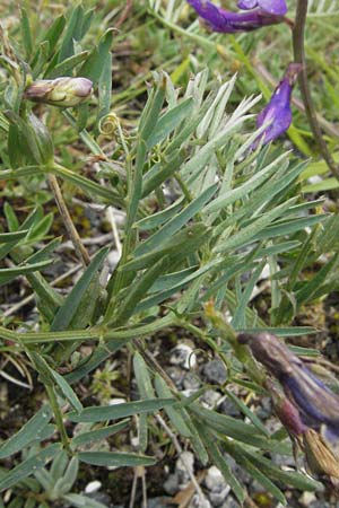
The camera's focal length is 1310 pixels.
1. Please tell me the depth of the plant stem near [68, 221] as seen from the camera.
Approx. 32.3 centimetres.
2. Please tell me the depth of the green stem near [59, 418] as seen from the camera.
Approx. 30.1 centimetres.
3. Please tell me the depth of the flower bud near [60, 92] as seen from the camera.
Approx. 28.0 centimetres.
